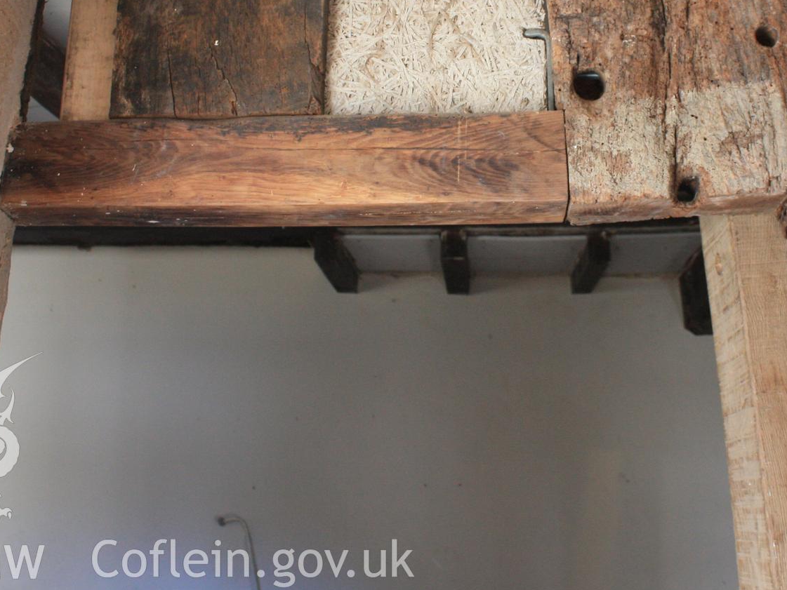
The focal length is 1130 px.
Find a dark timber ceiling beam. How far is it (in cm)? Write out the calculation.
Pixel: (288, 172)
Edges: (4, 176), (562, 168)
Size in pixels = sqrt((562 - 4)**2 + (176 - 168)**2) = 558 px
True size ~ 59.7 cm
Distance from the camera = focal length * true size / size in pixels = 1130 * 59.7 / 558 = 120.9 cm
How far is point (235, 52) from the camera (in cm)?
127.5
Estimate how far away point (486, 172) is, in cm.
120.2
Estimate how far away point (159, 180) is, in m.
1.205
